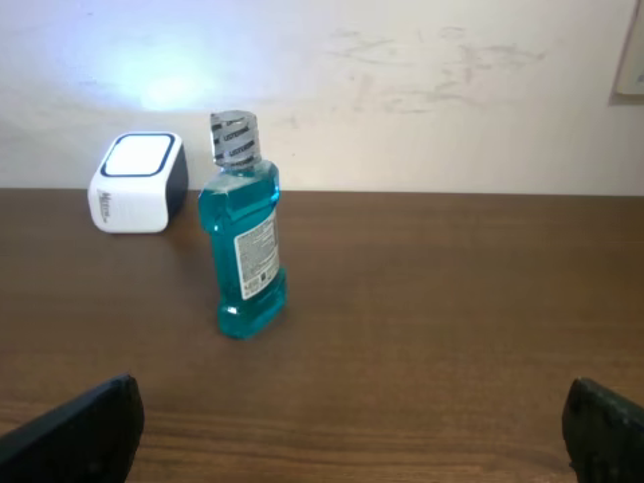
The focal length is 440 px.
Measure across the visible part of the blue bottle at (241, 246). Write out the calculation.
Actual size: about 17.9 cm
Endpoints: (233, 111), (248, 337)
Apparent size = sqrt((248 - 233)^2 + (337 - 111)^2) = 226 px
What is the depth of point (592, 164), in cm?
60.3
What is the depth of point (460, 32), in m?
0.524
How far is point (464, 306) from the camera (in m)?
0.399
